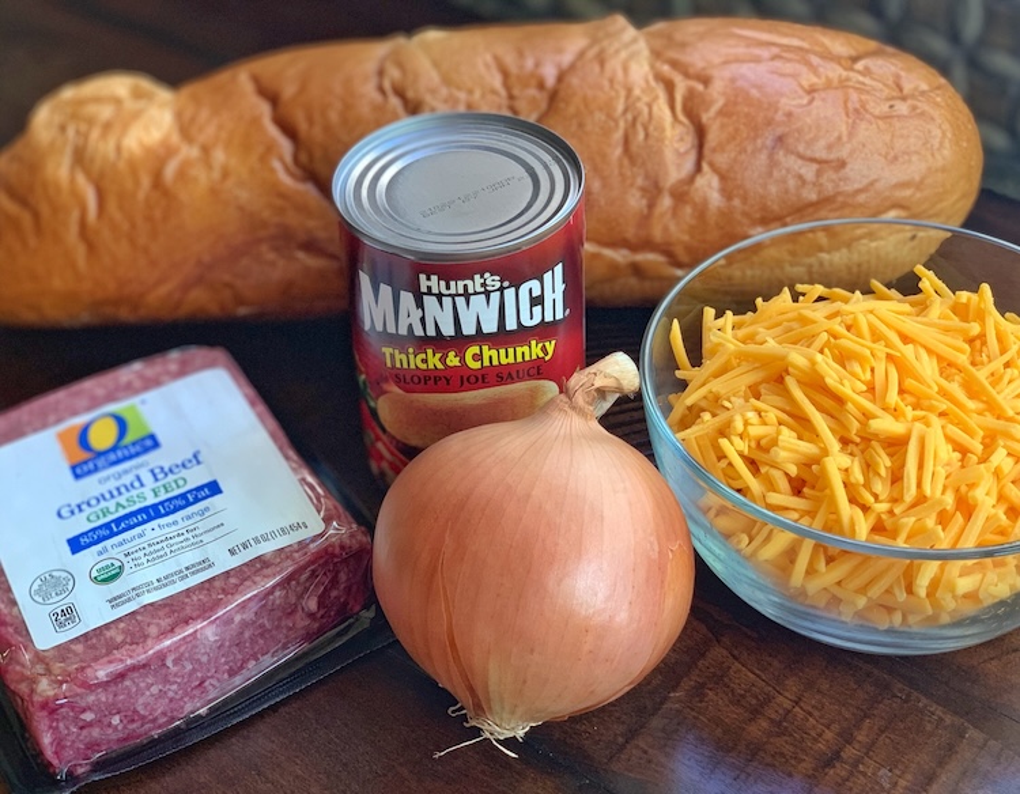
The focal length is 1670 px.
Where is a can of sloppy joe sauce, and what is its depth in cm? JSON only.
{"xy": [459, 275], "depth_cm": 47.2}
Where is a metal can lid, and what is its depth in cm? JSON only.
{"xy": [459, 185], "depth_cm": 49.8}
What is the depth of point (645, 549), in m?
0.45
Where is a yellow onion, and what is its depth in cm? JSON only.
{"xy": [536, 560], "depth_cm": 44.1}
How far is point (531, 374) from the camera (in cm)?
49.9
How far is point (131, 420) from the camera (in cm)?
54.2
